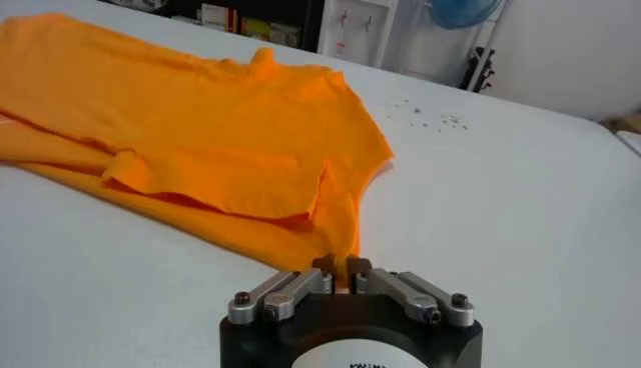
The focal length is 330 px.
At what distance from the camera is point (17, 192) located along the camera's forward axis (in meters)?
0.229

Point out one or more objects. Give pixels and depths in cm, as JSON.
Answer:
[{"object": "cloth", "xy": [200, 130], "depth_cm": 33.7}]

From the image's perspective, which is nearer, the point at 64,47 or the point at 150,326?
the point at 150,326

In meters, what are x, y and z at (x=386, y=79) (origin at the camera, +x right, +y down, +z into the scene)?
(0.105, -0.181, 0.558)

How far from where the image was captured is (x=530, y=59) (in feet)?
5.629

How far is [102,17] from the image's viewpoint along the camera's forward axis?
55.4cm

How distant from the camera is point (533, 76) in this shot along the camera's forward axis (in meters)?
1.763

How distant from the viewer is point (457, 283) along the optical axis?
0.235 m

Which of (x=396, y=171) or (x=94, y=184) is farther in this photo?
(x=396, y=171)

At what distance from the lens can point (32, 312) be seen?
0.170m

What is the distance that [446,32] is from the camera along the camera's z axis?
5.593 ft

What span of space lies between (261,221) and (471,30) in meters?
1.830

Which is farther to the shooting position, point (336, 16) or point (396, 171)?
point (336, 16)

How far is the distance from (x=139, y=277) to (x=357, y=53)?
1.488m

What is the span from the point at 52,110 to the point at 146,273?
0.235 meters

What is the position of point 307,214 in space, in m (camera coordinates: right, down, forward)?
(-0.013, 0.023, 0.257)

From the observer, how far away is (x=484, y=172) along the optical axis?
36.9 centimetres

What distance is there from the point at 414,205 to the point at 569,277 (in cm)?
13.3
